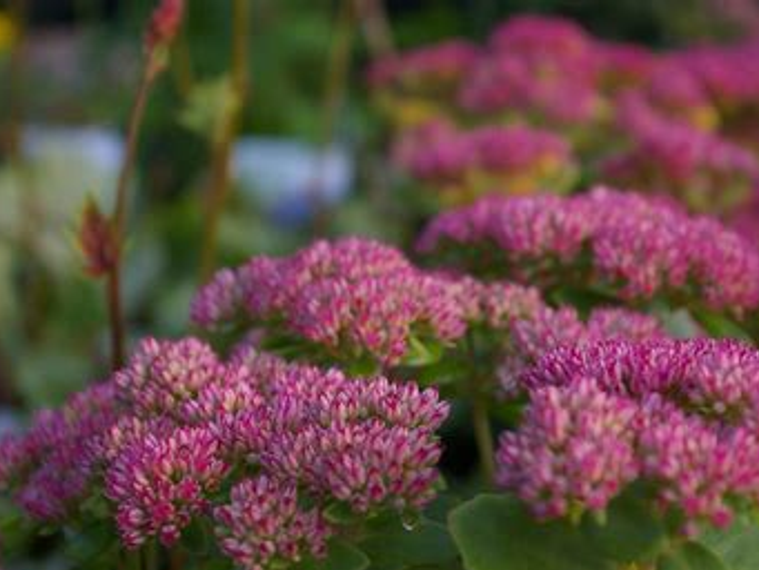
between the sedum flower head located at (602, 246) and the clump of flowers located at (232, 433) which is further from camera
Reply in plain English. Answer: Between the clump of flowers located at (232, 433) and the sedum flower head located at (602, 246), the one that lies farther from the camera is the sedum flower head.
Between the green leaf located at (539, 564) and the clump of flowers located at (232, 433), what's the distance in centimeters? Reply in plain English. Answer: Taking depth into account, the green leaf located at (539, 564) and the clump of flowers located at (232, 433) are 9.9 centimeters apart.
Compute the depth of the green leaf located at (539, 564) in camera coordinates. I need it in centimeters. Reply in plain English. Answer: Relative to the camera, the green leaf located at (539, 564) sits at a depth of 62.5 centimeters.
